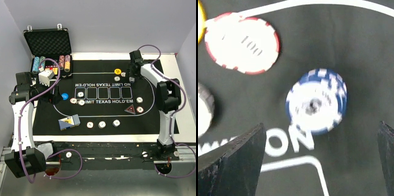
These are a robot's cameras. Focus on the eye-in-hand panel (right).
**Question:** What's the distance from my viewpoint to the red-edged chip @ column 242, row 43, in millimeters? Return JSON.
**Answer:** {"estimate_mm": 179}

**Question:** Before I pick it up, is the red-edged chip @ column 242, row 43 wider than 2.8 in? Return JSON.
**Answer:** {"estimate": false}

